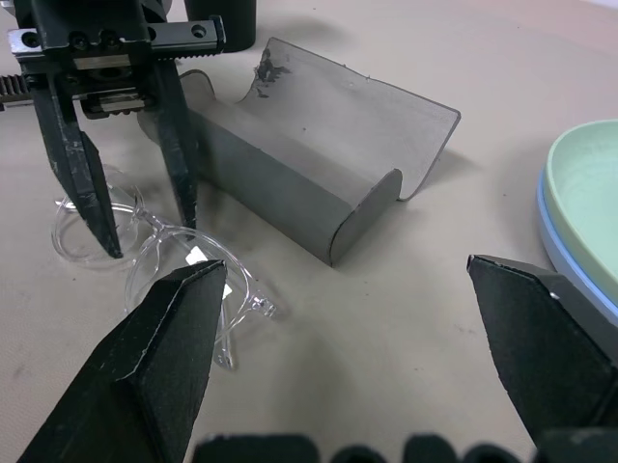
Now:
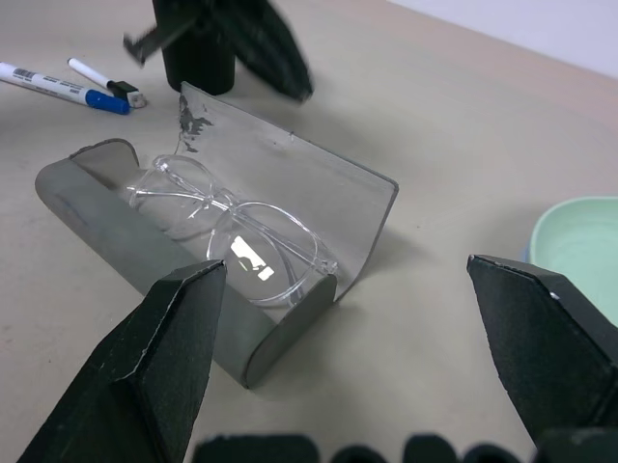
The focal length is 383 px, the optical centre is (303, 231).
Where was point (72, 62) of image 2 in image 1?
hidden
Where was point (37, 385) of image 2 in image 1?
[106, 315]
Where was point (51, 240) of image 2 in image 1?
hidden
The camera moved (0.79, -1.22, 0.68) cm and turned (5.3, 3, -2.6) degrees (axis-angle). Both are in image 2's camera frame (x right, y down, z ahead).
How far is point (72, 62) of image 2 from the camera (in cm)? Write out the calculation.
Same point in image 1: hidden, so can't triangulate
Depth ≈ 31.8 cm
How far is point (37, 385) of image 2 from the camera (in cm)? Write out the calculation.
Same point in image 1: (106, 315)
Lens distortion: small
With the camera's turn undone = (106, 315) rotated by (-5.3, -3, 2.6) degrees = (70, 346)
Parallax in y = 346 − 385 = -39 px
Pixels from centre = 346 − 231 = 115 px
Depth = (focal length × move down − pixels from centre × move ahead) / parallax = (383 × (-1.22) − 115 × 0.68) / (-39) = (-467.26 − 78.2) / (-39) = -545.46 / (-39) = 14.0 cm
